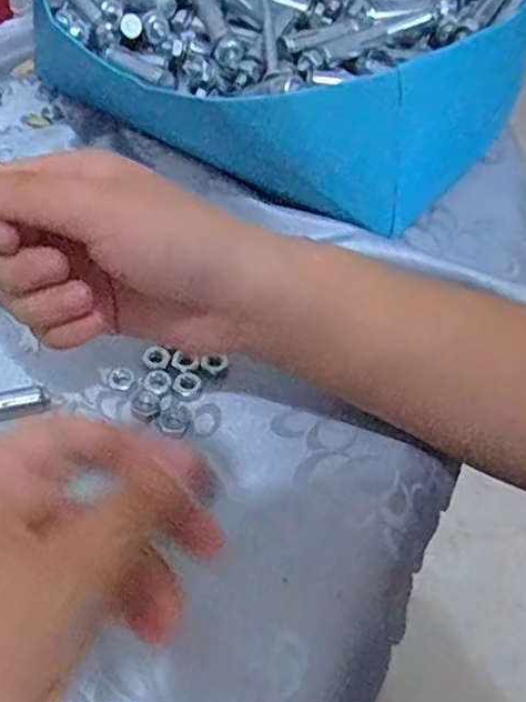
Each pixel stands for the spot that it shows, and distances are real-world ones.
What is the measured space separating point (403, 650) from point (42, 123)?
865 millimetres

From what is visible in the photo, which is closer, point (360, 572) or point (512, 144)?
point (360, 572)

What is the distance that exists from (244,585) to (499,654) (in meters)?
0.891

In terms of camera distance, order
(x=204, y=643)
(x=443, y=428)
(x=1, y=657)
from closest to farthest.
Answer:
1. (x=1, y=657)
2. (x=204, y=643)
3. (x=443, y=428)

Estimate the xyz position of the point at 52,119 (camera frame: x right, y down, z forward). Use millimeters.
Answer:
(-139, -152, 427)

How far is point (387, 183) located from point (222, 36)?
11.8 centimetres

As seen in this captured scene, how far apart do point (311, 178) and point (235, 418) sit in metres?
0.142

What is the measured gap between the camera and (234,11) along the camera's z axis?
1.200 ft

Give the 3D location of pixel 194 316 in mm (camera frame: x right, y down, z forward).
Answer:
(-25, -12, 240)

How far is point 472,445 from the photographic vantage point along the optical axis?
1.001 feet

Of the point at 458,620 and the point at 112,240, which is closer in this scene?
the point at 112,240

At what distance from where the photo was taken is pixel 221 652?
0.238m

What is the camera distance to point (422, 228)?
1.317ft

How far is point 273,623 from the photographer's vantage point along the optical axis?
25.0cm

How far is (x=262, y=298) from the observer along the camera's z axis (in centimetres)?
24.1

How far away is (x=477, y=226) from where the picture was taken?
1.342 ft

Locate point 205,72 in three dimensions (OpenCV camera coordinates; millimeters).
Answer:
(-31, -143, 347)

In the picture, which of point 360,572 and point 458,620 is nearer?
point 360,572

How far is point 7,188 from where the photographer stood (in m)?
0.206

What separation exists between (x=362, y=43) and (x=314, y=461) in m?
0.222

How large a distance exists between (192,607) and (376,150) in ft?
0.817

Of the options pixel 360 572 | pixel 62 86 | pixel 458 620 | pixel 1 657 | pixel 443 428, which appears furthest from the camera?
pixel 458 620

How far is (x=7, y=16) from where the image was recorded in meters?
0.494
